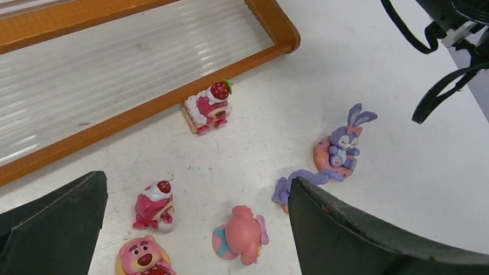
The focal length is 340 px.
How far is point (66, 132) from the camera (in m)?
0.365
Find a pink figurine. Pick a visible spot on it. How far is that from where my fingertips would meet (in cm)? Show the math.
Where the fingertips would meet: pixel (196, 182), depth ~ 14.9 cm
Pink figurine: pixel (243, 237), depth ~ 33.8 cm
Forward = object depth - fingertip depth = 33.8 - 14.9 = 18.9 cm
Right of the fingertips ~ 4.0 cm
Down from the fingertips ~ 7.6 cm
Distance = sqrt(forward**2 + right**2 + down**2) = sqrt(18.9**2 + 4.0**2 + 7.6**2) = 20.8 cm
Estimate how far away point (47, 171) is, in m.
0.345
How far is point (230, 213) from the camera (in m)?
0.397
